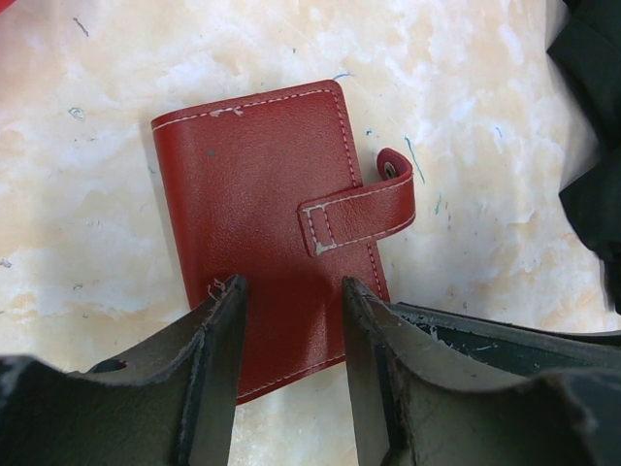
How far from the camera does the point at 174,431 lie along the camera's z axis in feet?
0.20

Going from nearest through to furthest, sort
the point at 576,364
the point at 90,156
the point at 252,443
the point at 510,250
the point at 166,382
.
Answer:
the point at 166,382
the point at 576,364
the point at 90,156
the point at 252,443
the point at 510,250

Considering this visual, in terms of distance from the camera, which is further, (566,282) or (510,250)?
(566,282)

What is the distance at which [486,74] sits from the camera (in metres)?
0.24

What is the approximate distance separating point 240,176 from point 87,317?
7.1 cm

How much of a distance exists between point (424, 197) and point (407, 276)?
0.04 meters

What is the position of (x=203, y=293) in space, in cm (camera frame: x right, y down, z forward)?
(-3.8, 2.1, 14.6)

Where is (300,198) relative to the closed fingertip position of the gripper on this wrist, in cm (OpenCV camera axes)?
(0.3, -3.2, 0.4)

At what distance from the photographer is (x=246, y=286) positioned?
0.14 m

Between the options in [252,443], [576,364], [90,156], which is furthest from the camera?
[252,443]

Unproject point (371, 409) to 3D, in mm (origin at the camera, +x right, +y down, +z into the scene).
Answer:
(13, 38, 92)

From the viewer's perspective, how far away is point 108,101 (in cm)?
14.6

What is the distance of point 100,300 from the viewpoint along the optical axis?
0.460 feet

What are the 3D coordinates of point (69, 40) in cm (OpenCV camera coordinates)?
(-8.4, -6.7, 14.1)

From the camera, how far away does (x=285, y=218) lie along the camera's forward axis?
0.499 ft

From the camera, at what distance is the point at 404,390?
0.220 feet

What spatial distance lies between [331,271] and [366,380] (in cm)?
6.3

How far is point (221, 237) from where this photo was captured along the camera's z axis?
145 mm

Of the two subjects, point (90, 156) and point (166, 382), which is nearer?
point (166, 382)

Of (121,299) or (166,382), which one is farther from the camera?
(121,299)

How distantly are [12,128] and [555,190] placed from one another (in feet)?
0.92

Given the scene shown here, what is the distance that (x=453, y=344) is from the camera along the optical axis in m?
0.14

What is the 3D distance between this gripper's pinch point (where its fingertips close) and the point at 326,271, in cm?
1.6

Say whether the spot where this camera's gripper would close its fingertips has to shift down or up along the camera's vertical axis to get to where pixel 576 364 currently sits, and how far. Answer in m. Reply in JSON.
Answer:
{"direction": "down", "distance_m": 0.018}

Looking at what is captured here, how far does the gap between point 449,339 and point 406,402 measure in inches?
3.02

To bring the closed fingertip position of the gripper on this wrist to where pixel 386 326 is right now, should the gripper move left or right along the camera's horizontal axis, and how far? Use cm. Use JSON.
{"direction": "right", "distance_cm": 2.4}

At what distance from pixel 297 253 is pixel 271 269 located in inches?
0.44
